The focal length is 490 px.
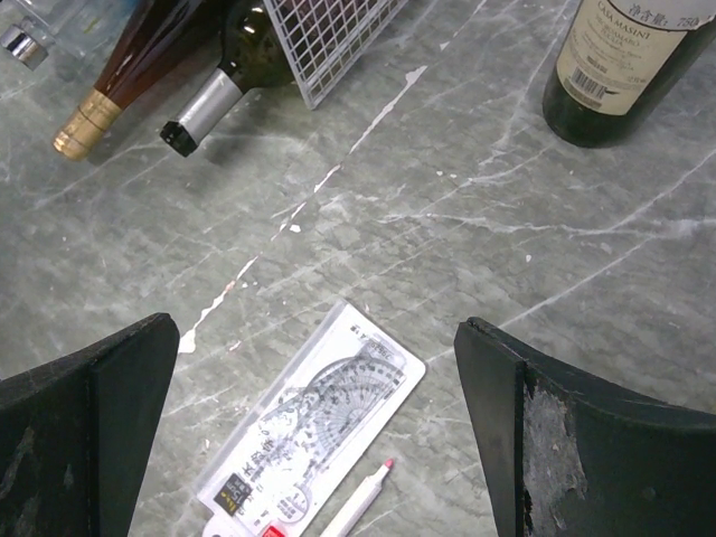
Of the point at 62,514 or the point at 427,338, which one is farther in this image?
the point at 427,338

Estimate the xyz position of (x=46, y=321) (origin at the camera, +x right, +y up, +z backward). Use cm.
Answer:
(-26.3, -4.5, -39.4)

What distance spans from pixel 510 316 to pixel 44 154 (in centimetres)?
43.4

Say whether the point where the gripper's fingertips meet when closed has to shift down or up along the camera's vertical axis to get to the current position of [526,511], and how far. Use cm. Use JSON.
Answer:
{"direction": "down", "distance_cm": 3.0}

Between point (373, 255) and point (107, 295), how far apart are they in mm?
223

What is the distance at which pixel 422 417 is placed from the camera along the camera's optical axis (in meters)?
0.34

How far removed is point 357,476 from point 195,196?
0.842ft

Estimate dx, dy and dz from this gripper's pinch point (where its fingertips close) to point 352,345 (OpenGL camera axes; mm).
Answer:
(9, -38, -208)

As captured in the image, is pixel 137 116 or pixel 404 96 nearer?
pixel 404 96

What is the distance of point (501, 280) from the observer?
35.8 centimetres

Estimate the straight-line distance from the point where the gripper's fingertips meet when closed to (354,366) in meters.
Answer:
0.21

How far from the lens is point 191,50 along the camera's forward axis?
1.368ft

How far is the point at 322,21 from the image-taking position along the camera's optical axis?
1.163 feet

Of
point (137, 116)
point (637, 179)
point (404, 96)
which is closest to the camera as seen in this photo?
point (637, 179)

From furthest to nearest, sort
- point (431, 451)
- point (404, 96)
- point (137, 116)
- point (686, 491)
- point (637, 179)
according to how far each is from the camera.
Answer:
point (137, 116), point (404, 96), point (637, 179), point (431, 451), point (686, 491)

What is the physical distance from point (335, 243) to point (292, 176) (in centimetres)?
7.0

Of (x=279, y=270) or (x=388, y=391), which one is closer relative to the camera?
(x=388, y=391)

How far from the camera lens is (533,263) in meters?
0.36

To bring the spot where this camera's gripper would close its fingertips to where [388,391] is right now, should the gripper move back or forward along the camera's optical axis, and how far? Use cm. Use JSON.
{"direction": "forward", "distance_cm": 19.8}

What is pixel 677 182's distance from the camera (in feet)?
1.19

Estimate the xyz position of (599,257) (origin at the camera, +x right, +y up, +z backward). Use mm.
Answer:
(172, 8, -355)

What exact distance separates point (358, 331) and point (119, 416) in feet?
0.84

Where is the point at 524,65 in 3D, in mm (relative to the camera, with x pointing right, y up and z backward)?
(135, 165, -399)

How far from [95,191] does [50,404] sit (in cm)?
39.2

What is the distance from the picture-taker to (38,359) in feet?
1.27

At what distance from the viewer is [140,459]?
12.1 cm

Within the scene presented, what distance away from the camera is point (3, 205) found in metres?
0.43
